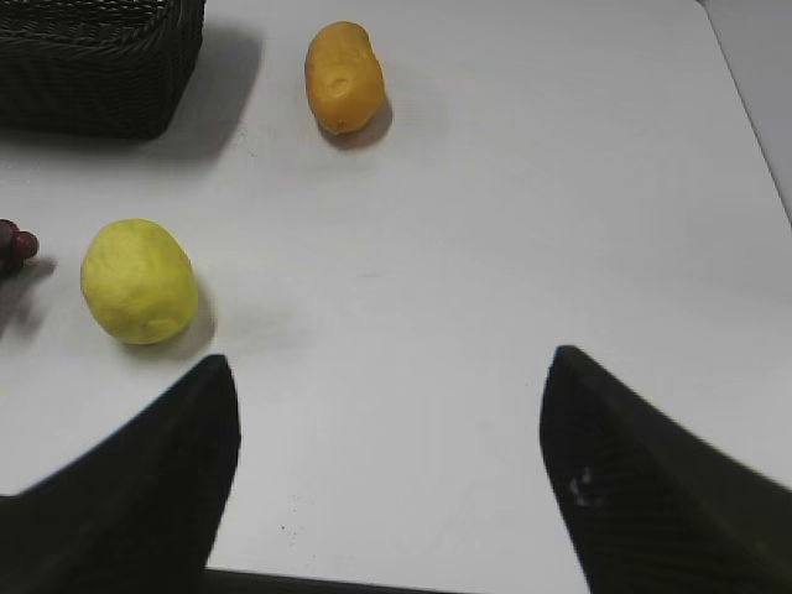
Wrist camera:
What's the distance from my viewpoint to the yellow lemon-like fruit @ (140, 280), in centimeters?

33.3

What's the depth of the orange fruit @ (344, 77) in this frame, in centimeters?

45.7

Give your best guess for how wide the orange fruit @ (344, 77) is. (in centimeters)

6.0

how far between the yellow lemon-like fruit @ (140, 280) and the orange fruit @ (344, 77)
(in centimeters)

22.0

